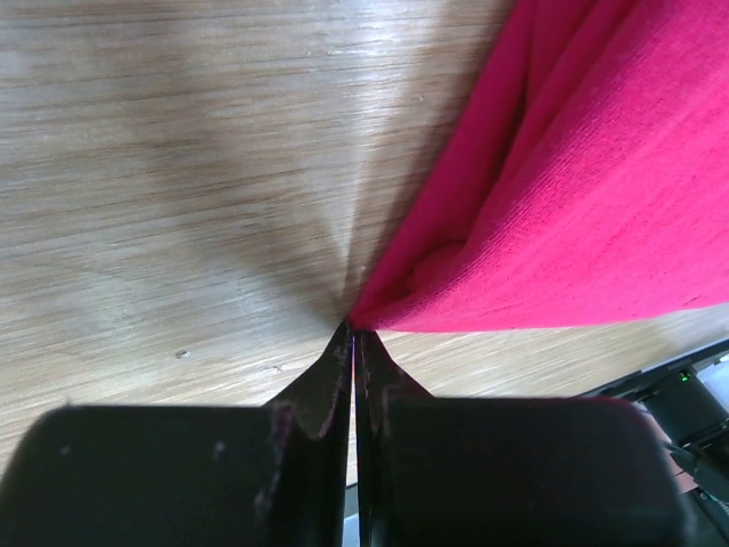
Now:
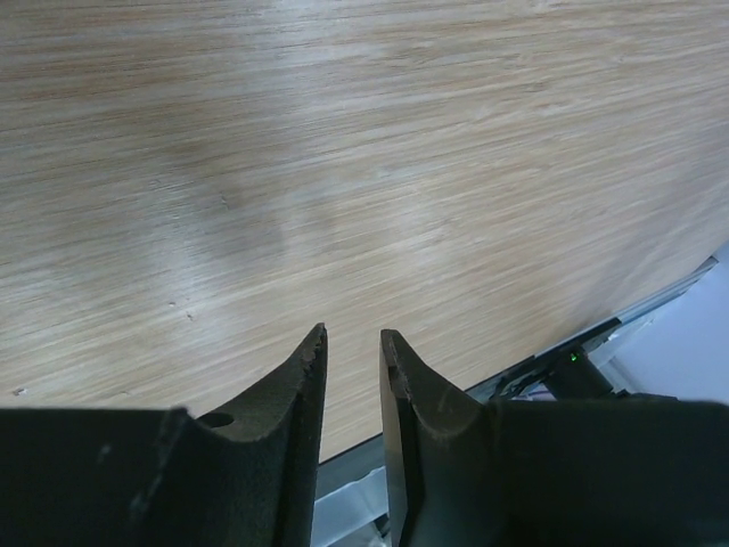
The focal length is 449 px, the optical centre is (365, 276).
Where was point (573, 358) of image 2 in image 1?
[683, 378]
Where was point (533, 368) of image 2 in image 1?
[637, 385]
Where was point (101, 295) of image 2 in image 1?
[303, 245]
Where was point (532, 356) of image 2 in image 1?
[639, 371]
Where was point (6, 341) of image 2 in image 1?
[190, 291]
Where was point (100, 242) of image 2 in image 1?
[331, 172]
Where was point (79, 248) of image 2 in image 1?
[306, 178]
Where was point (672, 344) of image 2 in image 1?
out of view
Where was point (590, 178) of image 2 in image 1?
out of view
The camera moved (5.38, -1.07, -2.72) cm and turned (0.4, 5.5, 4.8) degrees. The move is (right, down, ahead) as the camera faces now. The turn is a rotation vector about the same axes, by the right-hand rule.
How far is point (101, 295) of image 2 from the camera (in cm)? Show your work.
Match in image 1: (303, 245)
Lens distortion: small
Without the rotation = (303, 245) rotated by (-0.4, -5.5, -4.8) degrees = (256, 255)
Disparity in x = 256 - 101 = 155 px
Pixels from centre = 256 - 365 = -109 px
Depth = (focal length × move right - pixels from centre × move ahead) / disparity = (449 × 5.38 - (-109) × (-2.72)) / 155 = (2415.62 - 296.48) / 155 = 2119.14 / 155 = 13.7 cm
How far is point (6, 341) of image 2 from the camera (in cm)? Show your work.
Match in image 1: (190, 291)
Lens distortion: small
Without the rotation = (190, 291) rotated by (-0.4, -5.5, -4.8) degrees = (140, 312)
Disparity in x = 140 - 6 = 134 px
Pixels from centre = 140 - 365 = -225 px
Depth = (focal length × move right - pixels from centre × move ahead) / disparity = (449 × 5.38 - (-225) × (-2.72)) / 134 = (2415.62 - 612) / 134 = 1803.62 / 134 = 13.5 cm
